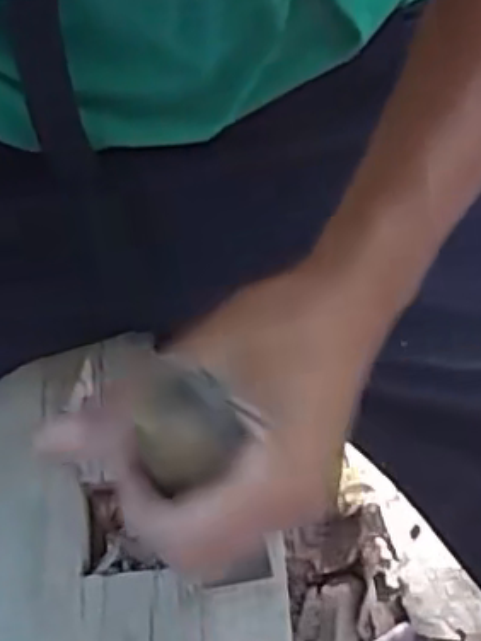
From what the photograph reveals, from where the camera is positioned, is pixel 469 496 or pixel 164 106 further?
pixel 469 496

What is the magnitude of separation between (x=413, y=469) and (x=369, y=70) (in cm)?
24.1

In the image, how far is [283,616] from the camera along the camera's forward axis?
19.46 inches

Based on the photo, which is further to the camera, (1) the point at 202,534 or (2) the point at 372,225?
(2) the point at 372,225

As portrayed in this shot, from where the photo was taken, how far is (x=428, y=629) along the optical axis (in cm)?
81.5

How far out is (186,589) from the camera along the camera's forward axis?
49.6 centimetres

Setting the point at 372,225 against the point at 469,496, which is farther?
the point at 469,496

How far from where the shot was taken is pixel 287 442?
0.32m

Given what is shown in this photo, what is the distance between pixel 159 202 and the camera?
1.727ft

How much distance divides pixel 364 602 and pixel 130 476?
53.9 cm

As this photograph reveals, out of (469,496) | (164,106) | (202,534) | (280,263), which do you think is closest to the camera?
(202,534)

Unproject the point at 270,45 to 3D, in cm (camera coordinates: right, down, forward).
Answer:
(1.5, -13.2, 47.5)

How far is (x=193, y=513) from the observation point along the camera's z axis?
12.46 inches

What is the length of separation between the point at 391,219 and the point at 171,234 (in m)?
0.20

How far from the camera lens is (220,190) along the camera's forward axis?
20.79 inches

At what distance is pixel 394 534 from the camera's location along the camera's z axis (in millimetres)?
840

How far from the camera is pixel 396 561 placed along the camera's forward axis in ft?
2.72

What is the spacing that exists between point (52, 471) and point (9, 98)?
0.631ft

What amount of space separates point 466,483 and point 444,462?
0.072 ft

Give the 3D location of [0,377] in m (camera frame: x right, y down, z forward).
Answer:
(-0.132, 0.033, 0.536)

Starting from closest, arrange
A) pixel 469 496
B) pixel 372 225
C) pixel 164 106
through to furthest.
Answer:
pixel 372 225 → pixel 164 106 → pixel 469 496

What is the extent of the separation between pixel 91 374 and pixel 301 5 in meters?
0.22

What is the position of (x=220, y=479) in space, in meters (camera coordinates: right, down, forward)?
(-0.006, 0.054, 0.317)
